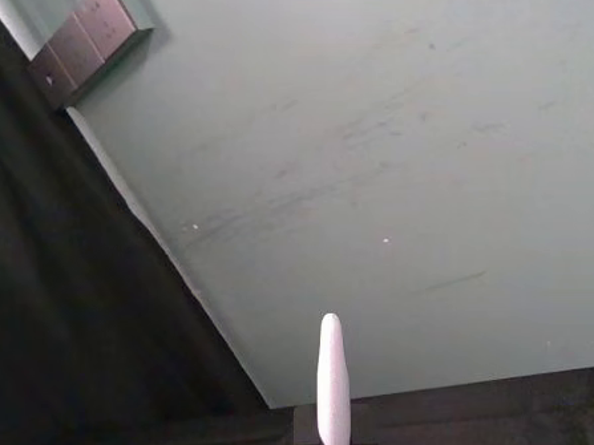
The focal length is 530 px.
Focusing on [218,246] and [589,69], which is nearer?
[589,69]

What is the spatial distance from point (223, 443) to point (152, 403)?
18.11 inches

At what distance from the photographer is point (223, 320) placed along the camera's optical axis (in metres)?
0.996

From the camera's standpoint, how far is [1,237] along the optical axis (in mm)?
863

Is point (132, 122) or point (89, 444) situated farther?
point (132, 122)

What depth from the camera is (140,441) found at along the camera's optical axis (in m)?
0.669

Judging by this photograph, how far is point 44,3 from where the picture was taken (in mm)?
857

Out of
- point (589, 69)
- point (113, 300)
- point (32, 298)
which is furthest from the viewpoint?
point (113, 300)

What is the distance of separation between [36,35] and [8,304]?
1.502 ft

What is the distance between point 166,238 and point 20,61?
15.47 inches

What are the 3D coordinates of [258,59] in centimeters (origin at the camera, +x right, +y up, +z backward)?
(-5.3, 22.7, -72.8)

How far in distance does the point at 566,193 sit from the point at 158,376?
742 millimetres

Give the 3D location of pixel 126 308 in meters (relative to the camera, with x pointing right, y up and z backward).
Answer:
(-0.308, -0.157, -0.946)

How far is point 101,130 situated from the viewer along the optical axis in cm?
93.2

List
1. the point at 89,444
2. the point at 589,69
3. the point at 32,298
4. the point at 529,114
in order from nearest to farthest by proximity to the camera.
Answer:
the point at 589,69 < the point at 529,114 < the point at 89,444 < the point at 32,298

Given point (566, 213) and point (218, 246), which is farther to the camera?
point (218, 246)

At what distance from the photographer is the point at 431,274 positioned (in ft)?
2.456

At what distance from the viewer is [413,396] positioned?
0.443m

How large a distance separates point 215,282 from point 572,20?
2.245 feet

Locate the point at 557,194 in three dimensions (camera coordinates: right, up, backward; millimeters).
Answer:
(313, 33, -625)

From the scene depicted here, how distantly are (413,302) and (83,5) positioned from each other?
66.5cm

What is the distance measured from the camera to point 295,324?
2.997 feet

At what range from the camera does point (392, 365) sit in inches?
33.59
